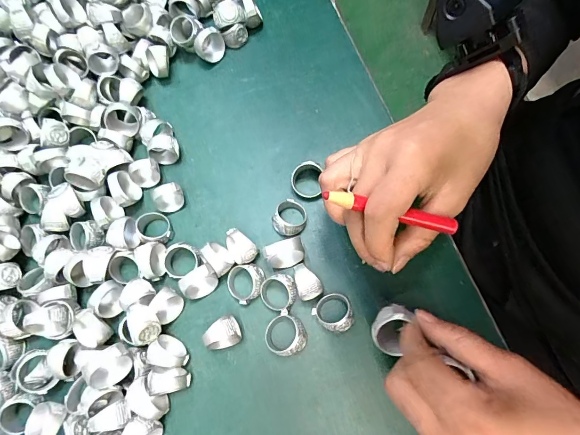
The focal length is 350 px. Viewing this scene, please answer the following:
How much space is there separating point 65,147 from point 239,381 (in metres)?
0.231

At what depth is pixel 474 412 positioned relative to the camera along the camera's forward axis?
0.471 ft

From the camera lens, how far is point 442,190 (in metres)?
0.191

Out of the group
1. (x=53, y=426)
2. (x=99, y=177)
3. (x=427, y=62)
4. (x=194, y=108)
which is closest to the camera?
(x=53, y=426)

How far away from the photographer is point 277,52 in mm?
320

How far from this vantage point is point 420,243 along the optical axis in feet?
0.660

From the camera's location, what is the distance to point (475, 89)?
21.2 centimetres

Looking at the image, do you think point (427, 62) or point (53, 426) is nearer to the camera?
point (53, 426)

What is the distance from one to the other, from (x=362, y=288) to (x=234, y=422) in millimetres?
123

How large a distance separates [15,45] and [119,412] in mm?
303

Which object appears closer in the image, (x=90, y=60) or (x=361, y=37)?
(x=90, y=60)

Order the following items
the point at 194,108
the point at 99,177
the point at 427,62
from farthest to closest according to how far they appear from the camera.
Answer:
the point at 427,62
the point at 194,108
the point at 99,177

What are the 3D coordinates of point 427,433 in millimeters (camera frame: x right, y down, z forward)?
(61, 96, 158)

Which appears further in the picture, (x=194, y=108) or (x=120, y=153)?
(x=194, y=108)

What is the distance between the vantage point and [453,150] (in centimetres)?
18.1

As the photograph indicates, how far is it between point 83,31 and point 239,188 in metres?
0.186

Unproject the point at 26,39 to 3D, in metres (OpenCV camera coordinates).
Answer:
(-0.212, -0.143, 0.286)

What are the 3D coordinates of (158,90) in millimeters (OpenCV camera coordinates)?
(-118, -115, 319)

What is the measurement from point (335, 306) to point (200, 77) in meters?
0.230

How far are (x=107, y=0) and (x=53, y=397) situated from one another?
12.31 inches

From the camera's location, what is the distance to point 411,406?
0.167 metres

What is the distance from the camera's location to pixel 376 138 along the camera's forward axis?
20.0 centimetres

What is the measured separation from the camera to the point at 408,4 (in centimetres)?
124.7
